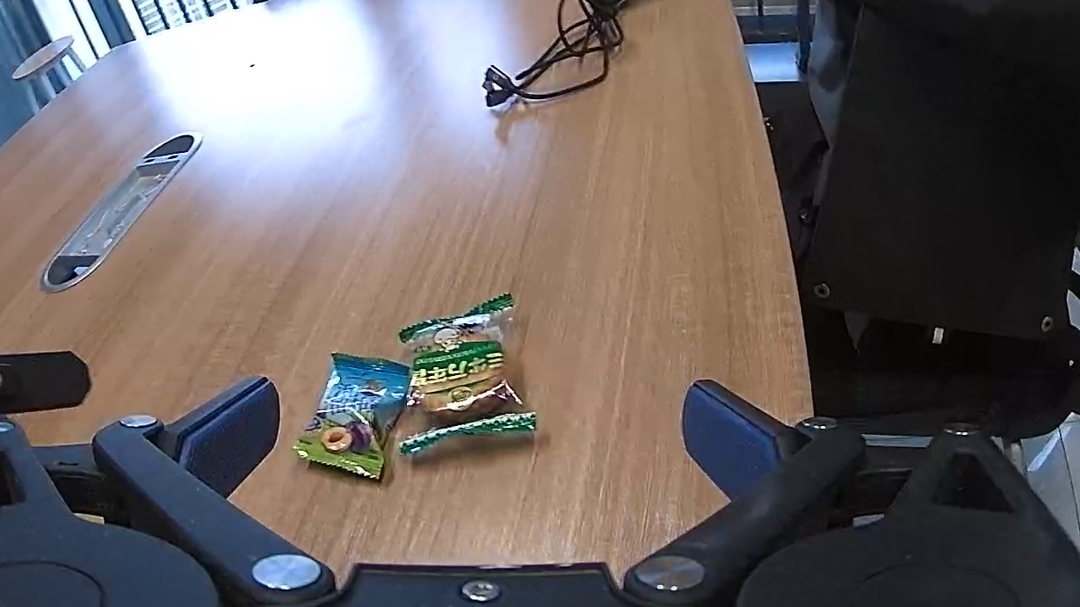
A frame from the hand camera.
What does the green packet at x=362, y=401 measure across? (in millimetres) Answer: about 38 mm
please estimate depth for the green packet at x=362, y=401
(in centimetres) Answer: about 31.2 cm
